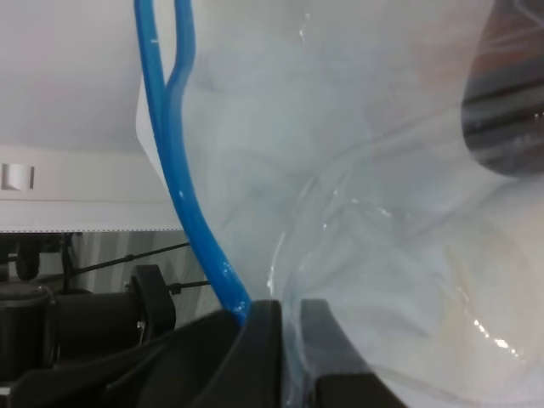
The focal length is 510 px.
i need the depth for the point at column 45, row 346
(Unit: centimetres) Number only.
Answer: 55.0
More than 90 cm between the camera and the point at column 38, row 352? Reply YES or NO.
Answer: NO.
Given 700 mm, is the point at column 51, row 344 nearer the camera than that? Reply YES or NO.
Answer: YES.
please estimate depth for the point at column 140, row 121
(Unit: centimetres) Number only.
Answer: 87.2
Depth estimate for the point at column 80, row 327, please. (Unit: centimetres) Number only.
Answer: 56.3
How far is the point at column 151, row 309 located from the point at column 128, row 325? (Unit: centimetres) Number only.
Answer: 3.1
